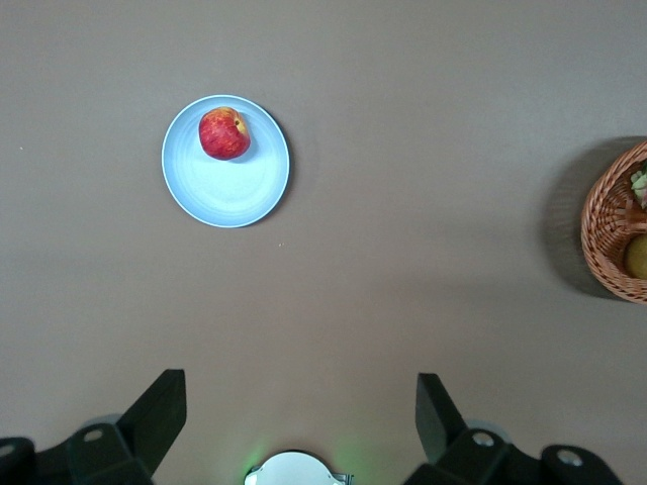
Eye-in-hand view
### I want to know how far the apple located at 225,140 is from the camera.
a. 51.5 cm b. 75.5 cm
a

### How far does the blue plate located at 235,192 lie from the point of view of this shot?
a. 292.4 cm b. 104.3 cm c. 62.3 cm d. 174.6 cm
c

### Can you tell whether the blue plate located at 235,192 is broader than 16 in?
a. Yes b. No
b

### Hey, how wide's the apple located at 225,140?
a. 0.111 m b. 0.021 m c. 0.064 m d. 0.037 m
c

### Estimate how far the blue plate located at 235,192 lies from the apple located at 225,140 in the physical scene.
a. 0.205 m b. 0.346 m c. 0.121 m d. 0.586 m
c

